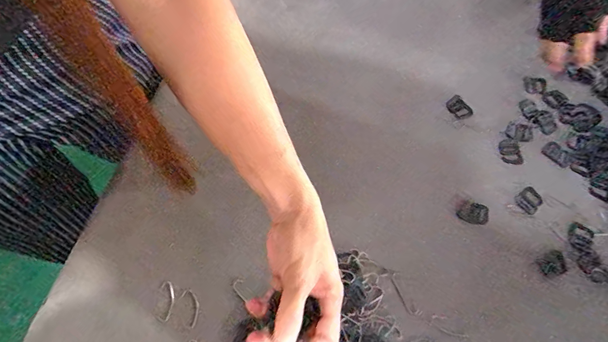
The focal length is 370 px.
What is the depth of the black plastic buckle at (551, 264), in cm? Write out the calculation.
Opposite edges: (539, 270), (564, 257)
Actual size ≈ 3.1 cm
Size in pixels = √((564 - 539)² + (270 - 257)²) = 28 px
Distance from the camera = focal length × actual size / size in pixels = 370 × 3.1 / 28 = 41.0 cm
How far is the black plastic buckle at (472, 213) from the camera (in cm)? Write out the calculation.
Opposite edges: (457, 207), (488, 218)
Actual size ≈ 3.8 cm
Size in pixels = √((488 - 457)² + (218 - 207)²) = 33 px
Distance from the camera = focal length × actual size / size in pixels = 370 × 3.8 / 33 = 42.6 cm
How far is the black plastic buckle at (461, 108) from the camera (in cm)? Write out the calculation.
Opposite edges: (450, 98), (468, 117)
Actual size ≈ 3.5 cm
Size in pixels = √((468 - 450)² + (117 - 98)²) = 26 px
Distance from the camera = focal length × actual size / size in pixels = 370 × 3.5 / 26 = 49.8 cm
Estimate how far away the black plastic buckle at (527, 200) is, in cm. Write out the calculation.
Opposite edges: (518, 192), (536, 211)
Actual size ≈ 3.1 cm
Size in pixels = √((536 - 518)² + (211 - 192)²) = 26 px
Distance from the camera = focal length × actual size / size in pixels = 370 × 3.1 / 26 = 44.1 cm
